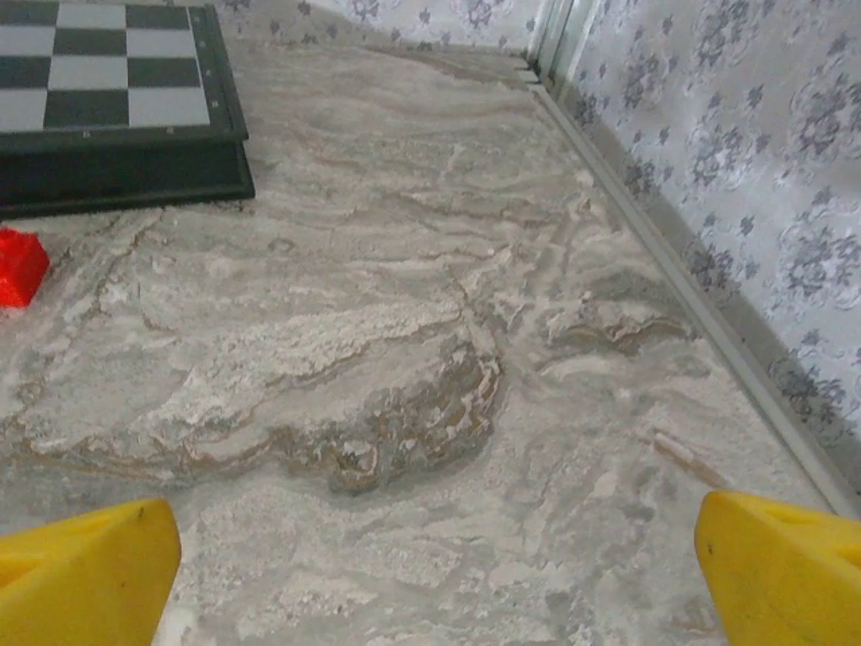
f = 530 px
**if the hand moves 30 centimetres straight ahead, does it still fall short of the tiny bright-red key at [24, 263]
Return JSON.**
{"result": false}

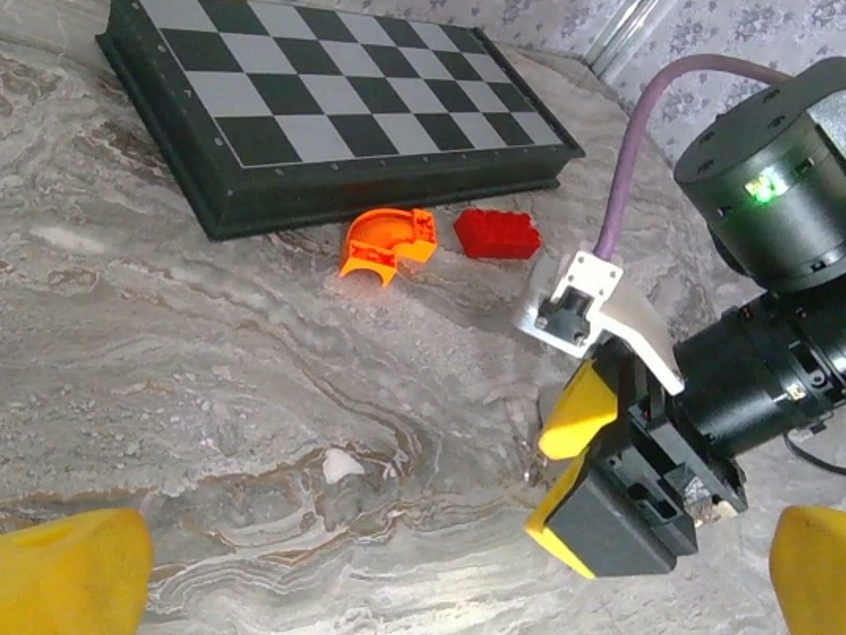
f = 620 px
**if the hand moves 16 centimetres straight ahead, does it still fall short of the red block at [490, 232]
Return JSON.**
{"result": true}

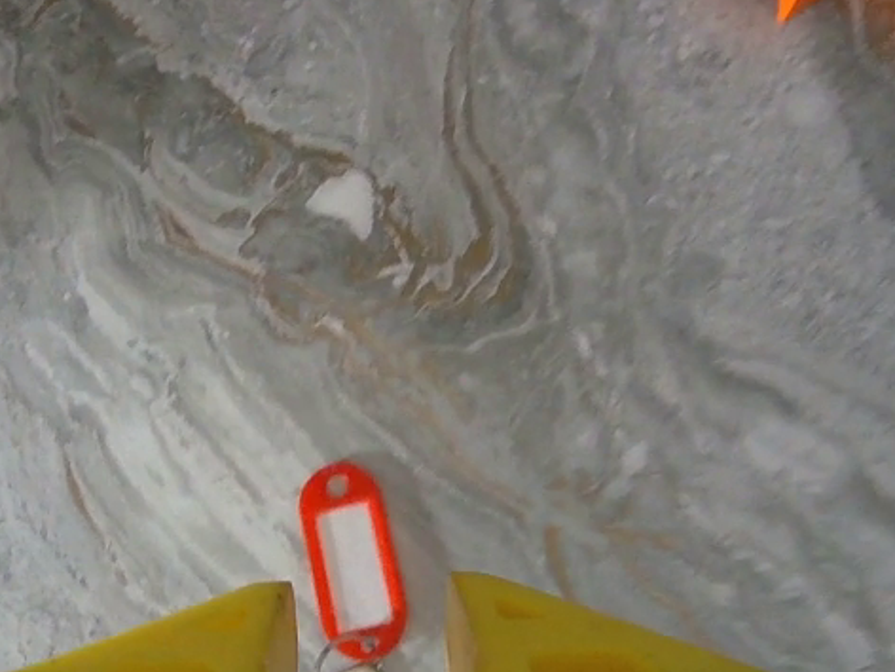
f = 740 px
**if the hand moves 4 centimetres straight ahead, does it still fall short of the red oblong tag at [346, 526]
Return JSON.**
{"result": true}

